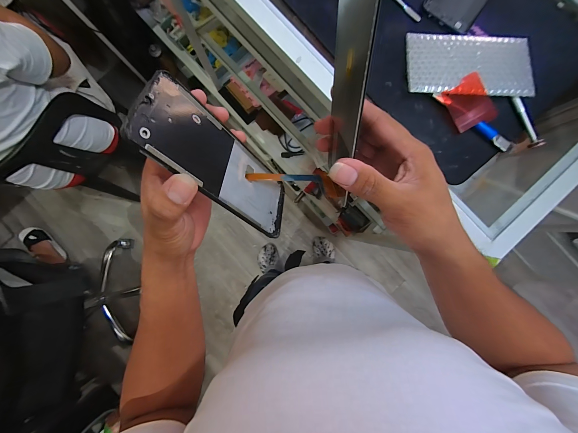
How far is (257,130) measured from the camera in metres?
1.094

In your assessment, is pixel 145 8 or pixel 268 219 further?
pixel 145 8

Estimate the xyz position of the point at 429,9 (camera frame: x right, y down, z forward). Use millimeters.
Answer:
(195, -288, 346)

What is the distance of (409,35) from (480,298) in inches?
13.42

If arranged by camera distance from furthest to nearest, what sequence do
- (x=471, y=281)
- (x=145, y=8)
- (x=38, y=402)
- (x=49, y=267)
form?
(x=145, y=8)
(x=49, y=267)
(x=38, y=402)
(x=471, y=281)

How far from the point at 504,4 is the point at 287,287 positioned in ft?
1.615

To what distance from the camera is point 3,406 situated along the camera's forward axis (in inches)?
27.40

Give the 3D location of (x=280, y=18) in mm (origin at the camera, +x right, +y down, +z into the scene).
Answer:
(-12, -279, 351)

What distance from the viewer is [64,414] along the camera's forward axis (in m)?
0.869

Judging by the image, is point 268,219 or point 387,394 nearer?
point 387,394

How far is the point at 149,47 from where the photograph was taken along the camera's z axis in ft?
3.805

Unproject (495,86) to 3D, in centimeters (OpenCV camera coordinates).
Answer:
(27.1, -17.2, 32.8)

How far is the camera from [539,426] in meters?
0.159

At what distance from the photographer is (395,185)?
19.0cm

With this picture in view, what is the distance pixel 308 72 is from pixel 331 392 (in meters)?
0.375

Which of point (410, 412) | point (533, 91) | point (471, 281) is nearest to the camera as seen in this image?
point (410, 412)

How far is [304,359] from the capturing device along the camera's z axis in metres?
0.204

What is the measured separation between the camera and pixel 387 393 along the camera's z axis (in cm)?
17.1

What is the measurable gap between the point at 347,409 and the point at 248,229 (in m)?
1.227

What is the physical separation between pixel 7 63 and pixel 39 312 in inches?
27.14

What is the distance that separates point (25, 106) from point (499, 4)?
3.273 ft

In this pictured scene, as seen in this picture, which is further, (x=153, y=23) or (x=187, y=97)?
(x=153, y=23)

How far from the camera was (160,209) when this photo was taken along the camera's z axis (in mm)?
175
